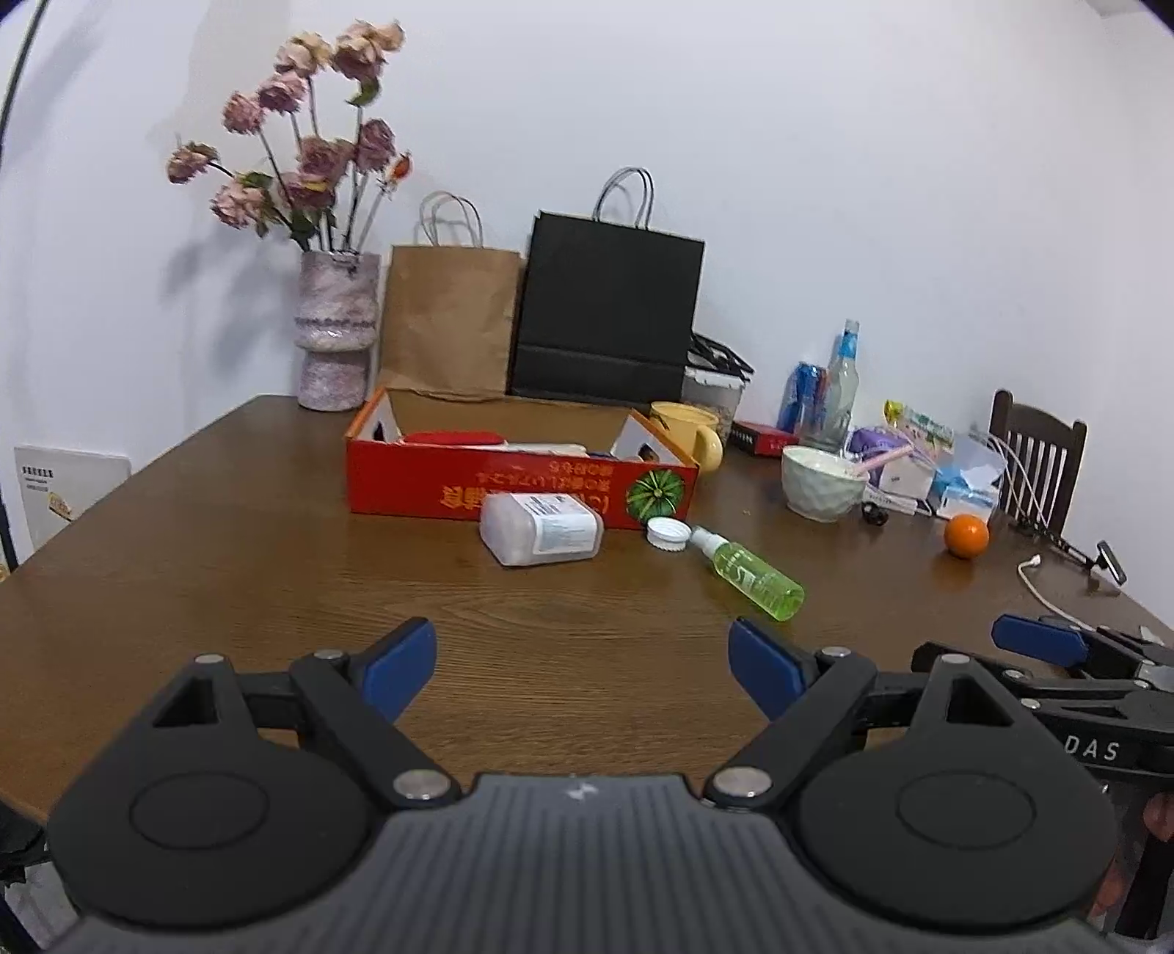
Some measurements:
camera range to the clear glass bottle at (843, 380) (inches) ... 36
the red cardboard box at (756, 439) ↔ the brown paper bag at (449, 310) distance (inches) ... 21
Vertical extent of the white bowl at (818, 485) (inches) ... 3
